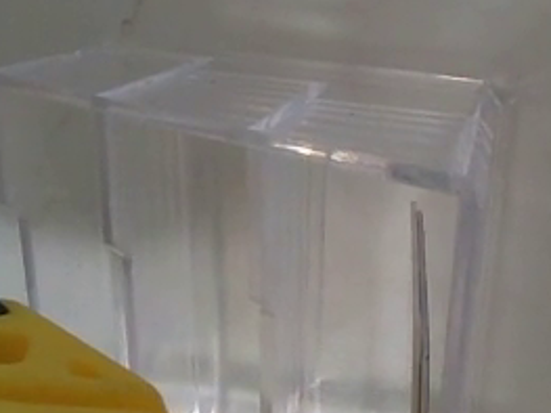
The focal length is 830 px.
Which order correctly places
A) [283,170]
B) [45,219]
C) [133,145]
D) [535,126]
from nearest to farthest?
[535,126] → [283,170] → [133,145] → [45,219]

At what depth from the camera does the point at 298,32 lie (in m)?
0.169

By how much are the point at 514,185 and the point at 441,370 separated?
0.044m

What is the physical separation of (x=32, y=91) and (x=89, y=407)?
0.104 m

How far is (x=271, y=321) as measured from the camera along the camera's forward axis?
18.1 centimetres

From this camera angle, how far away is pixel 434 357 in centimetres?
16.7

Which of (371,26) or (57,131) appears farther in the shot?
(57,131)

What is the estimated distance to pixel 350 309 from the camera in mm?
174

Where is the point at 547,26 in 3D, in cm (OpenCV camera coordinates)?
(4.7, -3.1, 14.0)

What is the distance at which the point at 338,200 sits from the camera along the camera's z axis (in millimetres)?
169

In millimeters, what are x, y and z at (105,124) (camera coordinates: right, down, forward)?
(-37, -18, 198)

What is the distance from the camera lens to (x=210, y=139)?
0.177 m

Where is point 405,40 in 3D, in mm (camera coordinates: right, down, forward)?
(25, -31, 156)

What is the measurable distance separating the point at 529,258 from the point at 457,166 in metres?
0.022

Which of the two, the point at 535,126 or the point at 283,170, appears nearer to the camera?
the point at 535,126

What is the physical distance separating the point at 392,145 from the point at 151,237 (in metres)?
0.066

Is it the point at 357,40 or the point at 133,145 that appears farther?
the point at 133,145

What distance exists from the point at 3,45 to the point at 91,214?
4.6cm

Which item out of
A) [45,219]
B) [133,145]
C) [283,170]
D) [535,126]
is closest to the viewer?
[535,126]

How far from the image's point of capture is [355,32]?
162 mm

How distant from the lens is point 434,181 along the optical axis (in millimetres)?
157

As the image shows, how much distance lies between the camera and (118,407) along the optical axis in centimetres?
13.3

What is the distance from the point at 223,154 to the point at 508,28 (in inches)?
2.64
